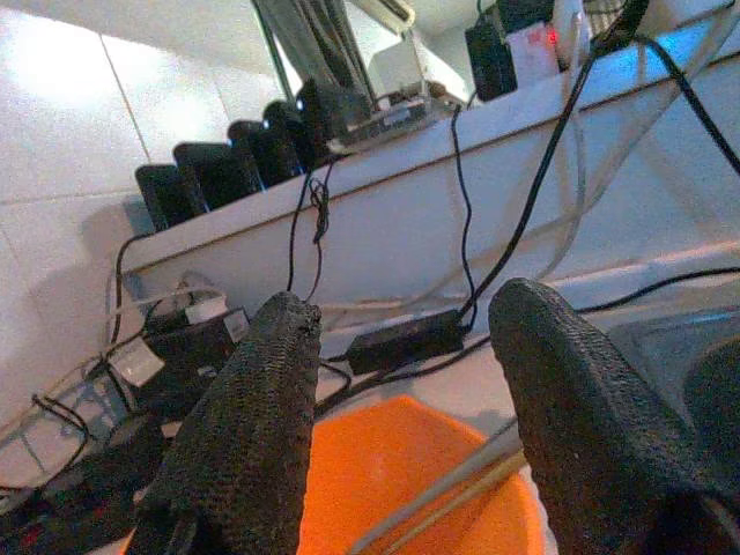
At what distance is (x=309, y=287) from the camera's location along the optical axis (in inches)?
23.18

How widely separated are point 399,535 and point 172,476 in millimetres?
180

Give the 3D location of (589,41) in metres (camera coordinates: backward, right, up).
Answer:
(-0.412, 0.190, 0.211)

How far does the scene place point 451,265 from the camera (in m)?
0.508

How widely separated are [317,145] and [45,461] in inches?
19.92

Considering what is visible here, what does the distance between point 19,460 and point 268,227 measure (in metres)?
0.396

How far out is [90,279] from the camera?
0.661m

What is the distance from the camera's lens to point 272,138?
61.8 cm

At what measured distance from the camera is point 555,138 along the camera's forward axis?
0.389m

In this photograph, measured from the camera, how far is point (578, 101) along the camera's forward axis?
1.345 feet

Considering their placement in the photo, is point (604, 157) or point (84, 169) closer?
point (604, 157)

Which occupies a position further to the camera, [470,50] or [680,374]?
[470,50]

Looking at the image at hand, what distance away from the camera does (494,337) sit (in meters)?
0.106

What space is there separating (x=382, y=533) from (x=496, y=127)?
37.5 cm

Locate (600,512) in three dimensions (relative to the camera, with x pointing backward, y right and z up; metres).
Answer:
(-0.061, 0.030, -0.031)

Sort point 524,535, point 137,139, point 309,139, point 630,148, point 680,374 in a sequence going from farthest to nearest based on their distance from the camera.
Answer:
point 137,139 → point 309,139 → point 630,148 → point 680,374 → point 524,535

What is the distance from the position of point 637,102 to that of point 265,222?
421 mm

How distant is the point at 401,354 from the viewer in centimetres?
50.5

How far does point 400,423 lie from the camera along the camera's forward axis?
268 millimetres

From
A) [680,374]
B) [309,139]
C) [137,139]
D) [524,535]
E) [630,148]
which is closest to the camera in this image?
[524,535]

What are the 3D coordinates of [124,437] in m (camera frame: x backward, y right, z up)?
(-0.381, -0.208, -0.132)

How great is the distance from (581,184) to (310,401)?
1.358 ft
